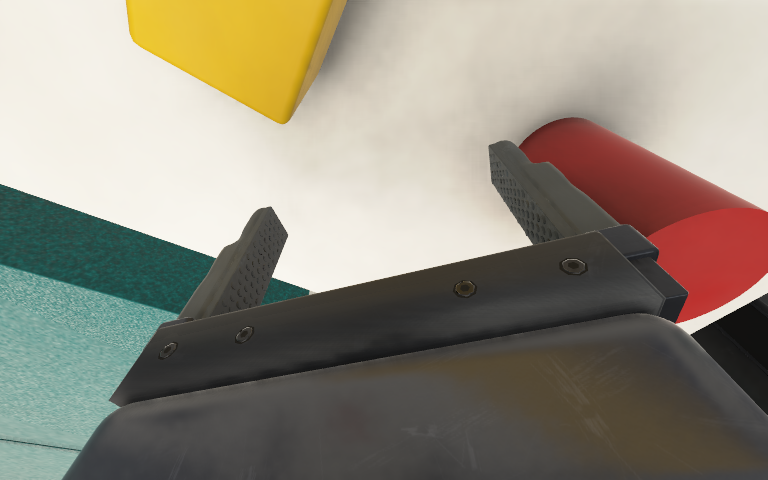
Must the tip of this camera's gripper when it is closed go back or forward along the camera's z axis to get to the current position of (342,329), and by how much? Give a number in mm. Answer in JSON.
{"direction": "back", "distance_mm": 92}

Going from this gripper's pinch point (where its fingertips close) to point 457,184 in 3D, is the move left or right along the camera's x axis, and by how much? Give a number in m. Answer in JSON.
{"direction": "right", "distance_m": 0.051}

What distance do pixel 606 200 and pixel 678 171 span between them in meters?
0.03

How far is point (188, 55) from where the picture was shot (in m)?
0.11

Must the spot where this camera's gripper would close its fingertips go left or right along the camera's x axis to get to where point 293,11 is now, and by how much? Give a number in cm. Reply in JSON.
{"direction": "left", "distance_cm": 2.5}

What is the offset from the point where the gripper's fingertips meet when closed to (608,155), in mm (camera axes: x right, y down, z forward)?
(101, -13, -22)

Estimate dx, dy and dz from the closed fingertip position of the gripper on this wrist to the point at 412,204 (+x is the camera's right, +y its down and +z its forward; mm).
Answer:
(22, -1, 52)

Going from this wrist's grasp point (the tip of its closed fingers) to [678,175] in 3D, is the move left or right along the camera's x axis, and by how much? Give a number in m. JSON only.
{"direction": "right", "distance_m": 0.111}

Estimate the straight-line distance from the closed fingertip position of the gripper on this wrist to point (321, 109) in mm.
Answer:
61

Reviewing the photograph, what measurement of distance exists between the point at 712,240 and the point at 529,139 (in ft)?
0.33

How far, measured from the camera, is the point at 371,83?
161 mm

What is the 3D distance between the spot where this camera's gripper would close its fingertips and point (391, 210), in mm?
55

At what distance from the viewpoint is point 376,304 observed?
2.56 inches

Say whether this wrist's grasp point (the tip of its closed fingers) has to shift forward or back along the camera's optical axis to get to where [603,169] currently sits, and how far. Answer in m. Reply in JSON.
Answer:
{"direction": "back", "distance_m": 0.026}

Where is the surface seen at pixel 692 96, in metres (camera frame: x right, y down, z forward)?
(0.170, -0.079, 0.167)

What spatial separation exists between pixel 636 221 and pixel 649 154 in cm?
4.6

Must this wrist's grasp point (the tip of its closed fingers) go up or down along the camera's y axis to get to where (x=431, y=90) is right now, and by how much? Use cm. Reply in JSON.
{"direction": "up", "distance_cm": 5.7}

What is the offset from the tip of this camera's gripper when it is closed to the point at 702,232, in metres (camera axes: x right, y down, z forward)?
(0.106, 0.021, -0.055)

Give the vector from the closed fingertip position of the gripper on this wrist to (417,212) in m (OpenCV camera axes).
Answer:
(0.026, 0.004, 0.056)

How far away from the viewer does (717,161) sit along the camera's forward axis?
191 millimetres
